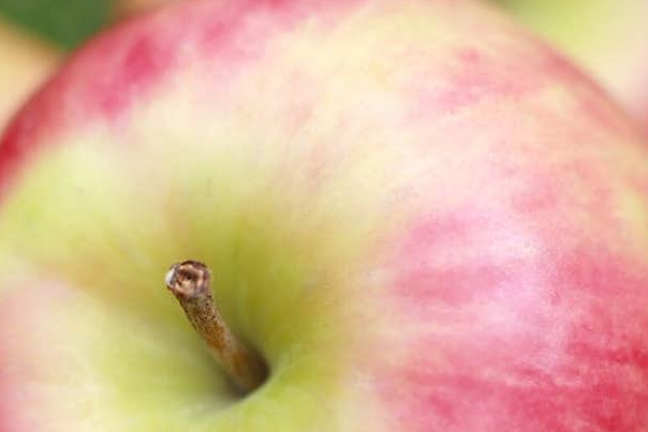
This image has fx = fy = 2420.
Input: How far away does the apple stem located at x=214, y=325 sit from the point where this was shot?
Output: roughly 20 centimeters
